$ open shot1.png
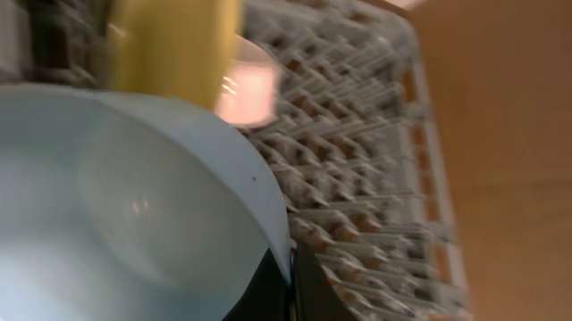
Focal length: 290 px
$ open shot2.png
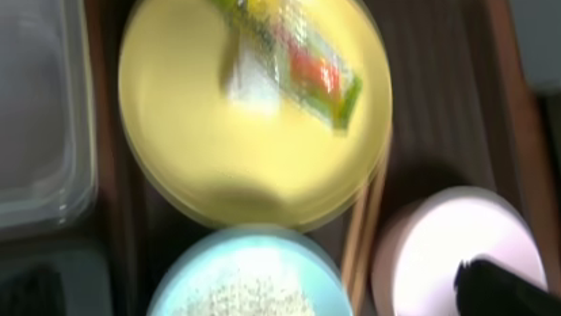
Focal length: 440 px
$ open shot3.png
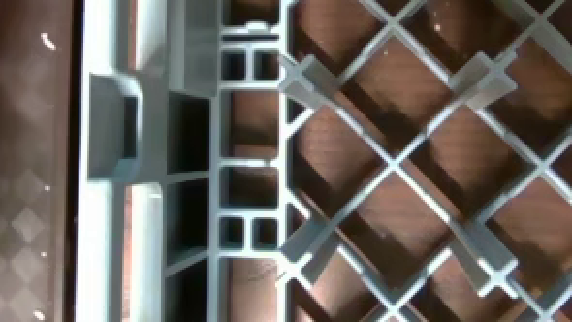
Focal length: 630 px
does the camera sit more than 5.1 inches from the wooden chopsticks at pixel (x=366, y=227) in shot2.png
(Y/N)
Y
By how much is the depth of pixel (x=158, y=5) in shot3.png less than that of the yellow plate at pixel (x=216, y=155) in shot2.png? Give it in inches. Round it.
3 inches
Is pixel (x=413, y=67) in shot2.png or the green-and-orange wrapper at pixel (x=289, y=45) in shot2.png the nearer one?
the green-and-orange wrapper at pixel (x=289, y=45) in shot2.png
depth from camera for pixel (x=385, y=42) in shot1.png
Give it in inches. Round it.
19 inches
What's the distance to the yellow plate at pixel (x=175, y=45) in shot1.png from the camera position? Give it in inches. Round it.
9 inches
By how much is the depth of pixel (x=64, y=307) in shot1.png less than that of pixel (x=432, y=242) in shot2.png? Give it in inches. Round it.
8 inches
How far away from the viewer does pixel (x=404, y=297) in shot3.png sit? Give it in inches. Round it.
9 inches
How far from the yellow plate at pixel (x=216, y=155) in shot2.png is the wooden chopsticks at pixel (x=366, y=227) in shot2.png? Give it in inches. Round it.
5 inches
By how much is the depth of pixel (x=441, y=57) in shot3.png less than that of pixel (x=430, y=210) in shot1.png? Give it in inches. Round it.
8 inches
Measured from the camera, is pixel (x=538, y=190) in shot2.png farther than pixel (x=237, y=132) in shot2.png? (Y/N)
Y
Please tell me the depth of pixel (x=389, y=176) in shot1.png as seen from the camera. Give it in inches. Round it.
19 inches
